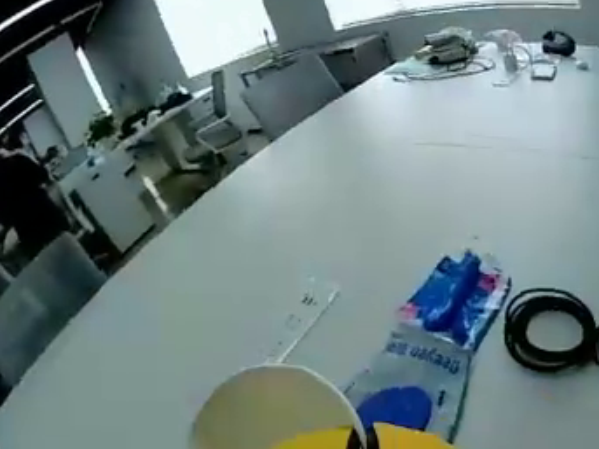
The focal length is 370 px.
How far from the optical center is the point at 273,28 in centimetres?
287.0

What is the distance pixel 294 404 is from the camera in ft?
0.387

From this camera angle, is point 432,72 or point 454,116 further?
point 432,72

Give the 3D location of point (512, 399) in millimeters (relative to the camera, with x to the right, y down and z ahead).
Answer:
(208, 173, 292)

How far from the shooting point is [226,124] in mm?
2809

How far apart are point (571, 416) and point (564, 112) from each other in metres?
0.771

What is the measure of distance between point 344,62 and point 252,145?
1.407m

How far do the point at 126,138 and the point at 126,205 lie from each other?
0.601m

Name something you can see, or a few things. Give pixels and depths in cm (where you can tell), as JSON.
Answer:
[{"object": "white paper strip", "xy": [306, 318], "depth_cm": 50.0}, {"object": "white paper cup", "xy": [262, 434], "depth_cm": 11.9}, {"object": "white table", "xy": [493, 180], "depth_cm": 59.0}, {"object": "coiled black cable", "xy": [554, 329]}]

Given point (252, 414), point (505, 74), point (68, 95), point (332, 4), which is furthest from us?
point (68, 95)

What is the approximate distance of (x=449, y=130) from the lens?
2.653 feet

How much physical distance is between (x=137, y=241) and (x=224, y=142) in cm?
110.9

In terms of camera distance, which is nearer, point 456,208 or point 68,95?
point 456,208

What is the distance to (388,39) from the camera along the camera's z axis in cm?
229.1

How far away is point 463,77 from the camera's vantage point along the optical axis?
1.113 meters

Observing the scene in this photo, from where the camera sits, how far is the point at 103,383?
0.552 m

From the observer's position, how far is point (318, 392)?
116 mm

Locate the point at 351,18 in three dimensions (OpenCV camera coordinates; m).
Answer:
(0.321, -1.538, 2.421)
